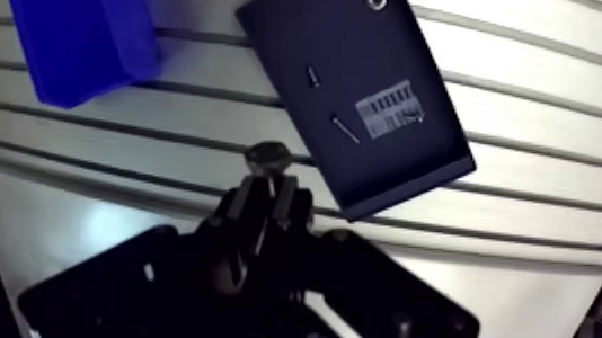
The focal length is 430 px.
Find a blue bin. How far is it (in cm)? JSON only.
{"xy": [82, 21], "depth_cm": 34.8}
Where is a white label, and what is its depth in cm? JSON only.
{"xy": [390, 109], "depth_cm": 37.1}
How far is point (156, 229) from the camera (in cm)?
12.8
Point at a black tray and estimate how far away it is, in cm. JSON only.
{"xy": [330, 26], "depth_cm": 34.8}
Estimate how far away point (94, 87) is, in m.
0.346
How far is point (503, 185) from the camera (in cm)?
40.2
